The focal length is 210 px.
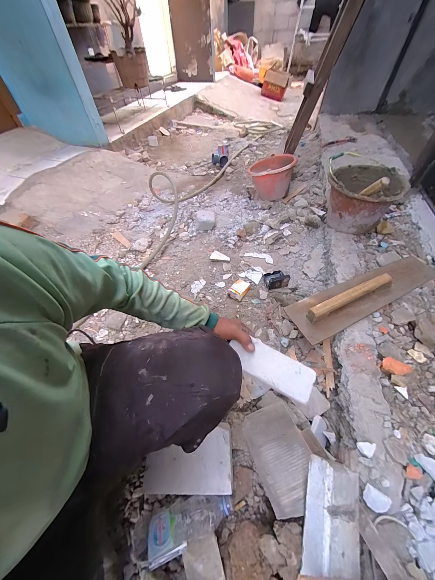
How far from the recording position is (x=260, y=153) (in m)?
2.04

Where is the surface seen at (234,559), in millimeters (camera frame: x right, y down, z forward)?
(34, 530, 413)

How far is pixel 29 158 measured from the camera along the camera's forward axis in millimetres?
1576

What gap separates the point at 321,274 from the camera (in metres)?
0.94

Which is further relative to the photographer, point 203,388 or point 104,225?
point 104,225

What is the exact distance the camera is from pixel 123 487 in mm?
536

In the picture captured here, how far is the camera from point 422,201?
1068 mm

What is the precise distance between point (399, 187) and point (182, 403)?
1097mm

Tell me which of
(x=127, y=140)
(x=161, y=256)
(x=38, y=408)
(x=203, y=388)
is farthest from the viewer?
(x=127, y=140)

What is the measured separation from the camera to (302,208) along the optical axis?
1.21 metres

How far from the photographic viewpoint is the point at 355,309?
0.70m

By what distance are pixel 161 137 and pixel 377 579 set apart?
3.13 meters

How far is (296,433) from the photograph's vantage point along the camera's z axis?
52.6 cm

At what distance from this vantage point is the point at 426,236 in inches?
35.99

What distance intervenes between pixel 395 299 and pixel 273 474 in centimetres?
65.8

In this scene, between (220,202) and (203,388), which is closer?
(203,388)

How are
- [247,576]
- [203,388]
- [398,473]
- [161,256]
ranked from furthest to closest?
[161,256] > [398,473] > [247,576] > [203,388]

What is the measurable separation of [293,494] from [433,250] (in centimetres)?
102.0

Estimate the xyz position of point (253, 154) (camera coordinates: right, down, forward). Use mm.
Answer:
(353, -1342, 2075)

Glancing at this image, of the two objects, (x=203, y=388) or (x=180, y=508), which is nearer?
(x=203, y=388)

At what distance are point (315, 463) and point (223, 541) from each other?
285mm

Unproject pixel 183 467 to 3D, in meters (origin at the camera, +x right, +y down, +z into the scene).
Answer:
(-0.077, 0.403, 0.476)

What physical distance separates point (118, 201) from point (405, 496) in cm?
190.3
